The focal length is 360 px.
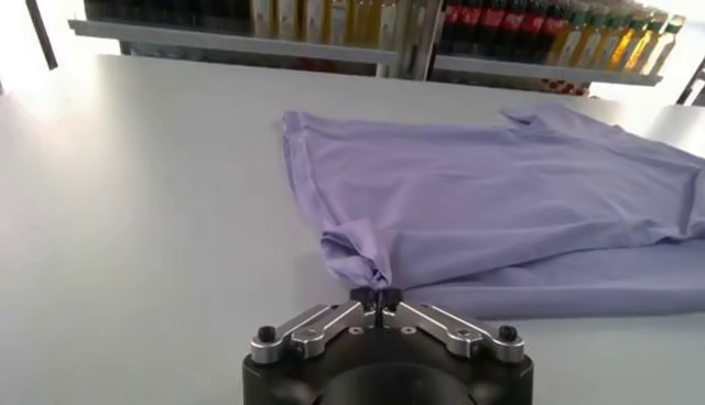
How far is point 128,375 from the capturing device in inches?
6.69

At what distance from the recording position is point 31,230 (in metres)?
0.223

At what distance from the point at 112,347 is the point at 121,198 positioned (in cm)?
11.6

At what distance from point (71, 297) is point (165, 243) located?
55mm

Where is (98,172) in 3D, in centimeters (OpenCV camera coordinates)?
(-19.2, -2.7, 27.2)

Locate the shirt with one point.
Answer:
(496, 198)

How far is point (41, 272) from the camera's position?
202 millimetres

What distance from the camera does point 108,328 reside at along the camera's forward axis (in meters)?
0.184

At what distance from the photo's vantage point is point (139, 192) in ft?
0.859

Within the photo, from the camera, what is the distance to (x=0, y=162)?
26.4 centimetres

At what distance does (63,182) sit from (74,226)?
5.1cm

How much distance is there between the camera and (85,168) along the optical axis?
273mm

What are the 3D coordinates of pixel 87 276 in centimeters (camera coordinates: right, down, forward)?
(-15.0, 3.9, 20.4)

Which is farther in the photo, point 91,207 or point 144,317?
point 91,207

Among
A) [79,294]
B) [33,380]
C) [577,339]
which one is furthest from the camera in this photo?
[577,339]

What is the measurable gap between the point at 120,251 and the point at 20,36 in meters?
1.922

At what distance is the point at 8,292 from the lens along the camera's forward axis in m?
0.191

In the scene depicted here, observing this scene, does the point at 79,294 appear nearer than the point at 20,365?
No
